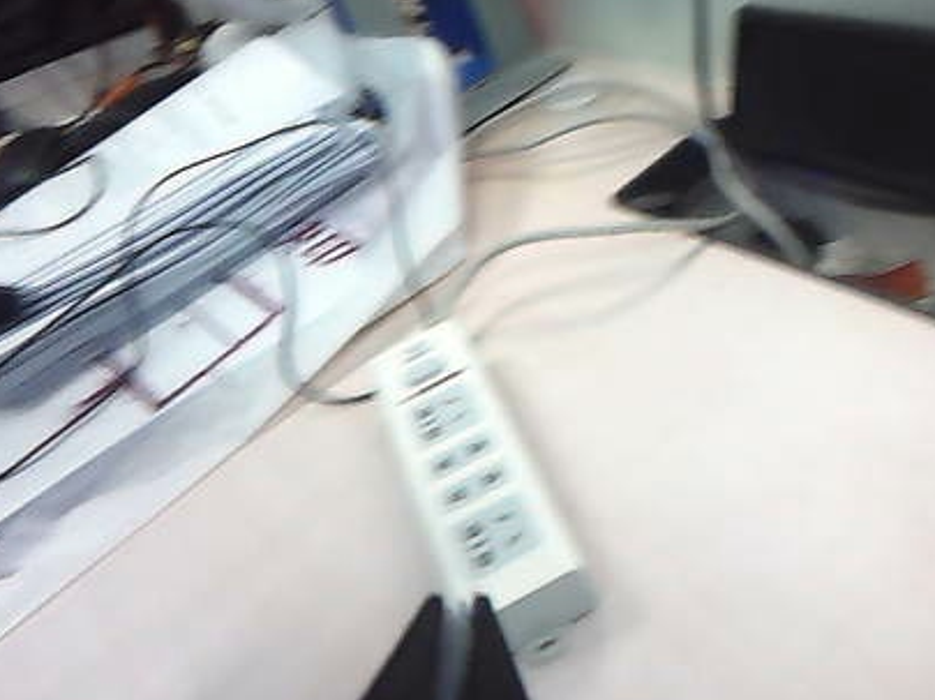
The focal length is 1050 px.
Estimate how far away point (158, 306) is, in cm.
69.9
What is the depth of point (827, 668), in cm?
39.3
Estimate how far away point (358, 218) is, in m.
0.723
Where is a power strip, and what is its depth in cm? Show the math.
Location: (502, 544)
Opposite edges: (421, 523), (532, 466)
Apparent size = √((532 - 421)² + (523 - 466)²) = 125 px
Real size ≈ 5.5 cm
Depth = focal length · real size / apparent size = 1050 · 5.5 / 125 = 46.2 cm
